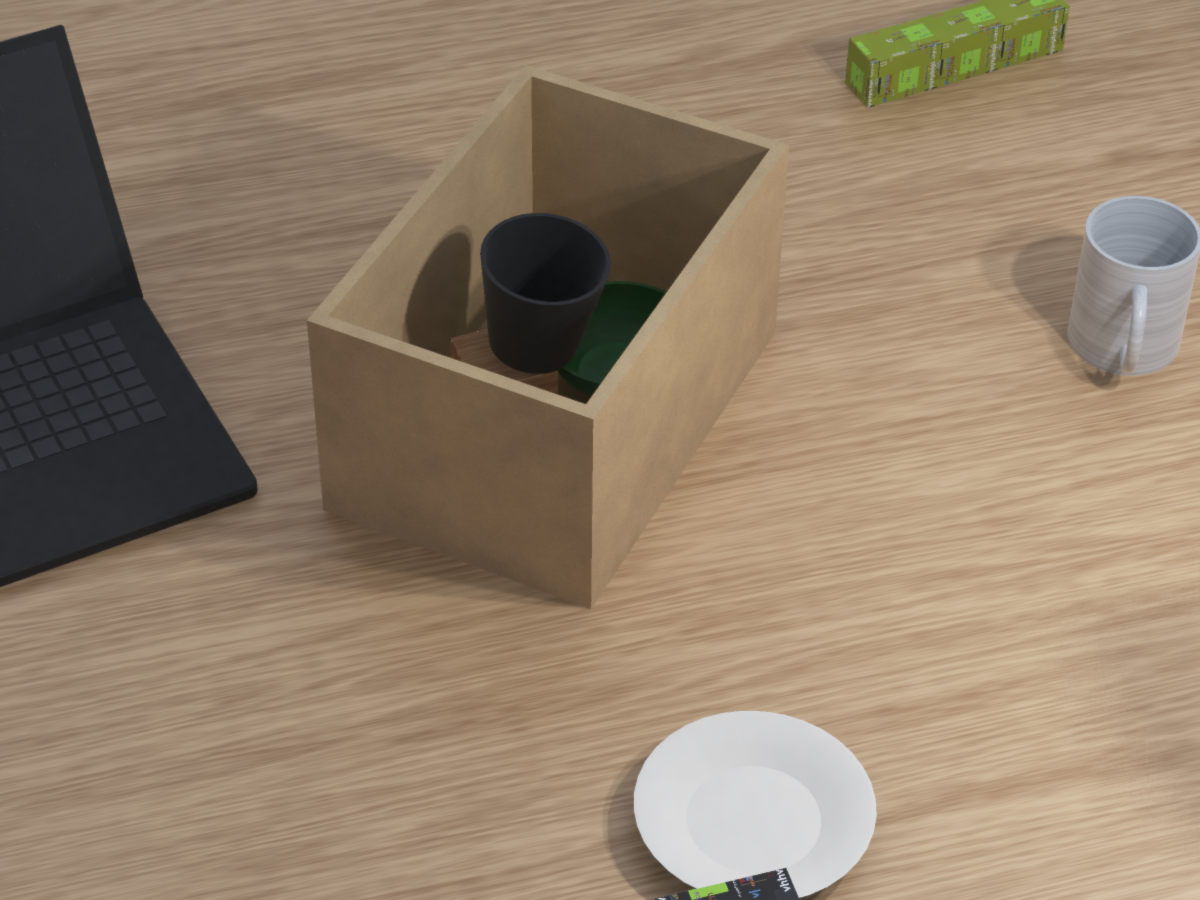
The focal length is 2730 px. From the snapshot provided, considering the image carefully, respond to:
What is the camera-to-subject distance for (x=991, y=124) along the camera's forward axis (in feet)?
7.024

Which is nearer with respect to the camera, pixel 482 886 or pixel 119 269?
pixel 482 886

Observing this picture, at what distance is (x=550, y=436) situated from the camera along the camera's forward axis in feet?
5.507

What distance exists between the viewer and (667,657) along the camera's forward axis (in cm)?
174.0

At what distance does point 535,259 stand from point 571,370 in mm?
81

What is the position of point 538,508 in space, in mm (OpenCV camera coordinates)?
(-39, 37, 1728)

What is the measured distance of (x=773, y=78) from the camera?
2181 mm

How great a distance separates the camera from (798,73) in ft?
7.172

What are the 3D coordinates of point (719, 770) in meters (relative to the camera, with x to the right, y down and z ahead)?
(0.073, 0.196, 1.669)

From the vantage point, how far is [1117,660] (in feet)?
5.717

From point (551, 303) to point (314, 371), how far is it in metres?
0.160

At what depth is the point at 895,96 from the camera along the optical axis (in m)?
2.159

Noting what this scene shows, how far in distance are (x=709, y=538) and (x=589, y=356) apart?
18.9 centimetres

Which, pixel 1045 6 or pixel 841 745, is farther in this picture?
pixel 1045 6

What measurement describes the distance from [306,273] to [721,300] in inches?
13.87

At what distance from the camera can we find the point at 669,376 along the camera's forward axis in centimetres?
176.4

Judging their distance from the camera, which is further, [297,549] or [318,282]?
[318,282]

